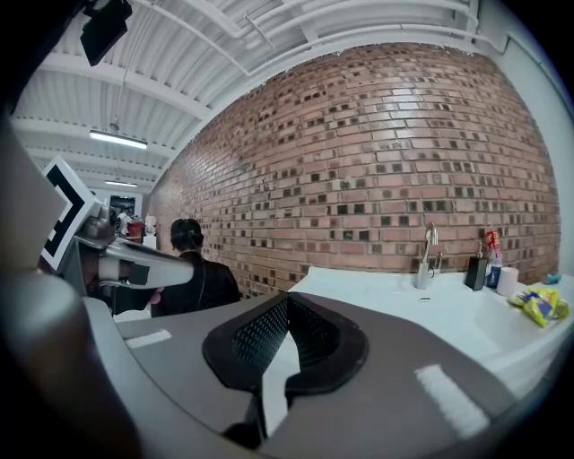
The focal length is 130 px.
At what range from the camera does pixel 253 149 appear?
0.933 m

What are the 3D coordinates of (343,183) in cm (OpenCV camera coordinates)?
(26.9, -21.1, 61.1)

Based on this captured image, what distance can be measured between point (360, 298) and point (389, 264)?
0.724 feet

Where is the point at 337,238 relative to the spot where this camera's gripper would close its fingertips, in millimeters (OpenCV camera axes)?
(243, 6, 517)

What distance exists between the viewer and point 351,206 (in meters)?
0.595

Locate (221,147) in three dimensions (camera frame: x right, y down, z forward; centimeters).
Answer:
(-69.4, -81.7, 118.5)

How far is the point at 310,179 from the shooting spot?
27.48 inches

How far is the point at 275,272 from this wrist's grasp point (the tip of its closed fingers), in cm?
73.1

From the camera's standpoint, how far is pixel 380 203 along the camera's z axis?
20.77 inches

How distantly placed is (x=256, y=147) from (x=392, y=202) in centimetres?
95.4

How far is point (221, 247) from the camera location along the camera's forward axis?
108.4 centimetres

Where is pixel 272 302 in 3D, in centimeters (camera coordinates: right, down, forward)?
(-1.1, 5.3, 8.7)

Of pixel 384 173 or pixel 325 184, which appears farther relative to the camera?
pixel 325 184

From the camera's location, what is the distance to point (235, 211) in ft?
3.277

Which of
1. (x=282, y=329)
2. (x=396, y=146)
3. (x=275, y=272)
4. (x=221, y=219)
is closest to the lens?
(x=282, y=329)

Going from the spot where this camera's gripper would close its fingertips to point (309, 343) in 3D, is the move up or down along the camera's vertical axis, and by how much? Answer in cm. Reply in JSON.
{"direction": "down", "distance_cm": 2.4}

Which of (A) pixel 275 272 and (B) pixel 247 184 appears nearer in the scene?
(A) pixel 275 272

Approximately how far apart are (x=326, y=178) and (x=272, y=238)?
1.526ft

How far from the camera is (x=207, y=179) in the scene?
1270 mm

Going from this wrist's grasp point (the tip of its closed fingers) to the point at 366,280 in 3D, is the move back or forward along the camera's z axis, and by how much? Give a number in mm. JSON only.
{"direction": "forward", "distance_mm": 407}

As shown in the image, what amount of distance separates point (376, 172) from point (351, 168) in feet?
0.397

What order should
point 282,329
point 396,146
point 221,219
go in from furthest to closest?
point 221,219
point 396,146
point 282,329

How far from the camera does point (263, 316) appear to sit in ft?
0.225

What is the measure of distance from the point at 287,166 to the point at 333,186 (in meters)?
0.313

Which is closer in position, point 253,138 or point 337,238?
point 337,238

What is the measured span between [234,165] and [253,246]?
0.703 meters

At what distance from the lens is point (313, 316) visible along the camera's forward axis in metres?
0.071
